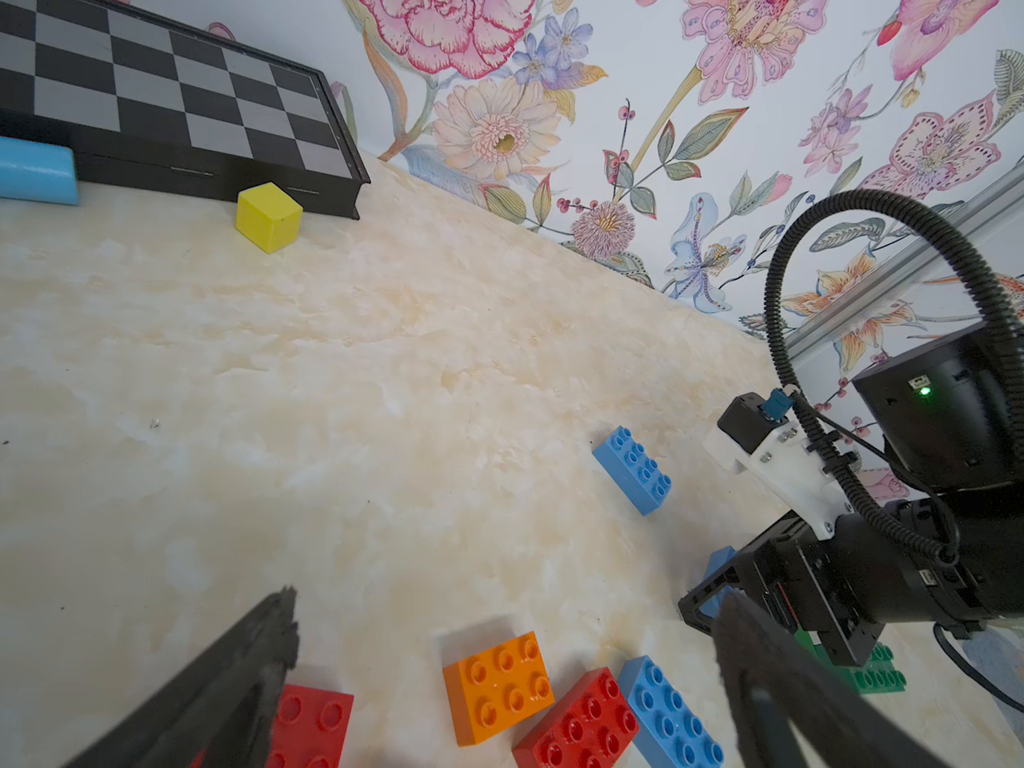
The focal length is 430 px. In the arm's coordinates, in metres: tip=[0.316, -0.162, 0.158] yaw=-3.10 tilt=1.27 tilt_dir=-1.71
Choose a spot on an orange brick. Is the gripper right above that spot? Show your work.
Orange brick: at (497, 683)
Going straight down, the gripper lands at: (353, 705)
Offset right in the picture ≈ 0.067 m
Offset up in the picture ≈ 0.012 m
Picture right, in the arm's axes = (cos(yaw), sin(yaw)) = (cos(-3.10), sin(-3.10)) = (-0.999, -0.042)
Picture up, in the arm's axes = (-sin(yaw), cos(yaw)) = (0.042, -0.999)
Move = offset right × picture right + offset up × picture up = 0.067 × (-0.999, -0.042) + 0.012 × (0.042, -0.999) = (-0.066, -0.015) m
New position = tip + move = (0.316, -0.162) + (-0.066, -0.015) = (0.250, -0.177) m
Distance to move = √((-0.066)² + (-0.015)²) = 0.068 m
Lined up (within 0.02 m)? 0.068 ≥ 0.02, so no
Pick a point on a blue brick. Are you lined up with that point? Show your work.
Blue brick: at (621, 457)
Going straight down, the gripper lands at: (353, 705)
Offset right in the picture ≈ 0.179 m
Offset up in the picture ≈ 0.166 m
Picture right, in the arm's axes = (cos(yaw), sin(yaw)) = (cos(-3.10), sin(-3.10)) = (-0.999, -0.042)
Picture up, in the arm's axes = (-sin(yaw), cos(yaw)) = (0.042, -0.999)
Move = offset right × picture right + offset up × picture up = 0.179 × (-0.999, -0.042) + 0.166 × (0.042, -0.999) = (-0.172, -0.173) m
New position = tip + move = (0.316, -0.162) + (-0.172, -0.173) = (0.144, -0.335) m
Distance to move = √((-0.172)² + (-0.173)²) = 0.244 m
Lined up (within 0.02 m)? 0.244 ≥ 0.02, so no
